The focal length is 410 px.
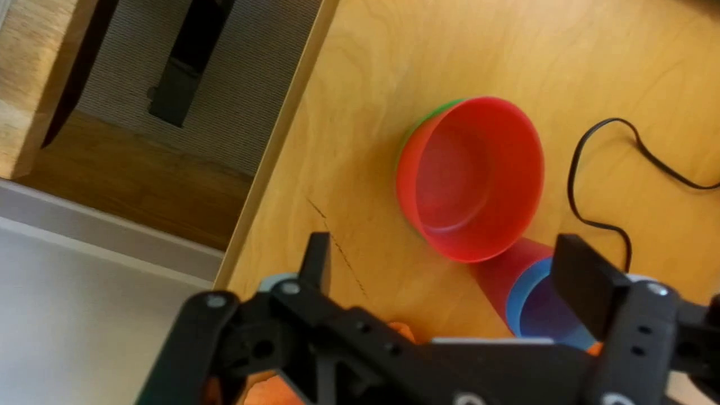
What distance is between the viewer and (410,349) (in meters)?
0.084

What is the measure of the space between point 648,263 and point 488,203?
0.690ft

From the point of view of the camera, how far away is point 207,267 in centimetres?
97.7

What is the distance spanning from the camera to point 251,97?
1.023 meters

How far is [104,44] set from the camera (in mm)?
941

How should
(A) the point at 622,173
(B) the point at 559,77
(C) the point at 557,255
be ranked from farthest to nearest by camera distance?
(A) the point at 622,173
(B) the point at 559,77
(C) the point at 557,255

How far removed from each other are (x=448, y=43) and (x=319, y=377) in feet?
0.979

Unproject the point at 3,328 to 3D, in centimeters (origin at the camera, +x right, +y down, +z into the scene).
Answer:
(-49.5, 17.1, 56.9)

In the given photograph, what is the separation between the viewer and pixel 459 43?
0.331m

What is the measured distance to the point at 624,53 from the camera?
359mm

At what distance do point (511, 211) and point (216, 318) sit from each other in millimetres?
278

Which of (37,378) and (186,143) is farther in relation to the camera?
(186,143)

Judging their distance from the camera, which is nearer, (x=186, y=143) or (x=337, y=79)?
(x=337, y=79)

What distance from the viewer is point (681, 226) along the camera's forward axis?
1.371 ft

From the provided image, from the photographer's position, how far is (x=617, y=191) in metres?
0.394

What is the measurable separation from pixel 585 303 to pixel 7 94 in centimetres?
37.5

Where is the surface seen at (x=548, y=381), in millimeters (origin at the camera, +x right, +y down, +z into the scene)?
(38, 36, 84)

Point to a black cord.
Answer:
(571, 179)
